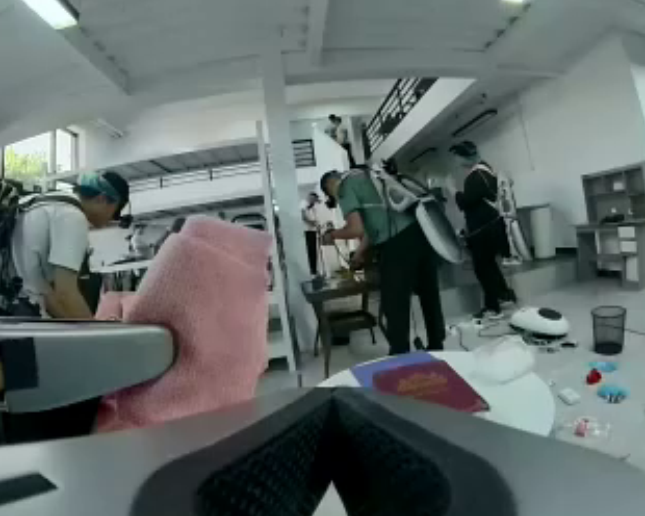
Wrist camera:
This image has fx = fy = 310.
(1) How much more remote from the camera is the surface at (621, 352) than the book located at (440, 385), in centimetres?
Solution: Compared with the book located at (440, 385), the surface at (621, 352) is farther from the lens by 97 cm.
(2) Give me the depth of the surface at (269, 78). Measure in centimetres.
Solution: Along the camera's viewing axis, the surface at (269, 78) is 276 cm out.
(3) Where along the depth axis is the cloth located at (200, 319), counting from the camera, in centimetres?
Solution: The distance between the lens and the cloth located at (200, 319) is 15 cm.
